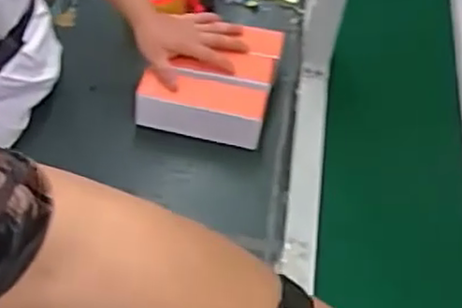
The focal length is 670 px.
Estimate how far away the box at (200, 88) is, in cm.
101.6
